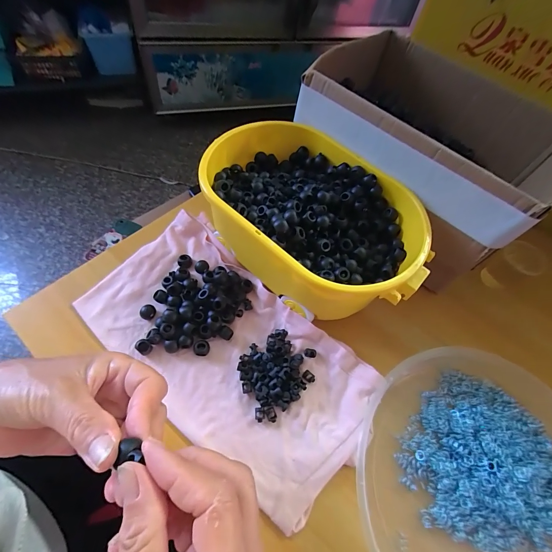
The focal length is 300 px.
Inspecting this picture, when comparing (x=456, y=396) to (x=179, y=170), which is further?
(x=179, y=170)

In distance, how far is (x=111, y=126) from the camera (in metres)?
1.282

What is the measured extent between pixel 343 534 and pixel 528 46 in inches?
23.50

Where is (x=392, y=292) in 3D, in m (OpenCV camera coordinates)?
(0.097, 0.014, 0.248)

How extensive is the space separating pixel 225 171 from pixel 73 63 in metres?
1.307

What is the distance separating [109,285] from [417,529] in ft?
1.205

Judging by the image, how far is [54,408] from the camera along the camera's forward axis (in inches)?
6.54

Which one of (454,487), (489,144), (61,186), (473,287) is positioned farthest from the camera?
(61,186)

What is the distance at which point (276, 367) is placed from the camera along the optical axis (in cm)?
28.2

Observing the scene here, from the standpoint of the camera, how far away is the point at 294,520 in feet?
0.779

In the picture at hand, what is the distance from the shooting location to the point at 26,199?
1.044 meters

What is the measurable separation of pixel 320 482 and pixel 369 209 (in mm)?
262

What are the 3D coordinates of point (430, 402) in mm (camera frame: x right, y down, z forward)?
(154, 126, 294)

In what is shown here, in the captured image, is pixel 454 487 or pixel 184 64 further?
pixel 184 64

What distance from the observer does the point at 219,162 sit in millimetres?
318

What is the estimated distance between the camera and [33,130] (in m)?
1.194

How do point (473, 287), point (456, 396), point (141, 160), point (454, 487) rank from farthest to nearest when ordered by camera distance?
point (141, 160)
point (473, 287)
point (456, 396)
point (454, 487)

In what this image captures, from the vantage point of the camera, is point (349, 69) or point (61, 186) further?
point (61, 186)

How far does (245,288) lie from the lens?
1.070ft

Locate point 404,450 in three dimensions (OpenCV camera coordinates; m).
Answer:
(0.118, 0.161, 0.272)

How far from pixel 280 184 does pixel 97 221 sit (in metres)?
0.949

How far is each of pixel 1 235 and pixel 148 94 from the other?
2.683 feet

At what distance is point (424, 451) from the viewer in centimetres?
27.1
